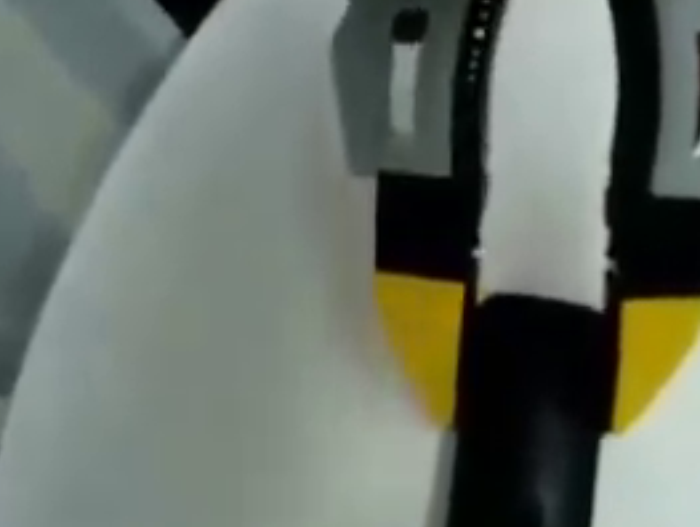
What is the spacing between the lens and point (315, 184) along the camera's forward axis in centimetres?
19.3

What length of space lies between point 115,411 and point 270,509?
0.062 m

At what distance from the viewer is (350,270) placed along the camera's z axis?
177mm

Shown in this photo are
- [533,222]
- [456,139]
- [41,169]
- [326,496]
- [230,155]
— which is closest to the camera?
[456,139]

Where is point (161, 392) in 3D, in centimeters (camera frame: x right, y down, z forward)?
(-6.3, 4.0, 17.2)

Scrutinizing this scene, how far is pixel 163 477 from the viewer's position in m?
0.160

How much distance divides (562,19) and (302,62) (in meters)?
0.111

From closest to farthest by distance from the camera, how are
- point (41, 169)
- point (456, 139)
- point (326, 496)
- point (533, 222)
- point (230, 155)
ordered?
point (456, 139) → point (326, 496) → point (533, 222) → point (230, 155) → point (41, 169)

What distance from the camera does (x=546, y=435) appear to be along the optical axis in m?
0.131

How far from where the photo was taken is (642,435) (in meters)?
0.140

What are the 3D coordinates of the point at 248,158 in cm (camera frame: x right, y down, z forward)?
(-3.8, -3.8, 20.3)

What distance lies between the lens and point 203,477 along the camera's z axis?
0.158 m

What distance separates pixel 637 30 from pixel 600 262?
0.088 meters

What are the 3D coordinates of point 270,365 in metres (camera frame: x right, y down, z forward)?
(-0.025, 0.031, 0.169)

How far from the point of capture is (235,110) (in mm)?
214

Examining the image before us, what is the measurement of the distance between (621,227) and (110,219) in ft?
0.584

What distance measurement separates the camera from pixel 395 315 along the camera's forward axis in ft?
0.428

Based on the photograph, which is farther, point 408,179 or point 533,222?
point 533,222

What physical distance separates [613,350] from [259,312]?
106mm

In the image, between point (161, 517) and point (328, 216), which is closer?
point (161, 517)

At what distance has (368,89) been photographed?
111 mm

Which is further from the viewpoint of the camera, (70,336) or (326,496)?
(70,336)
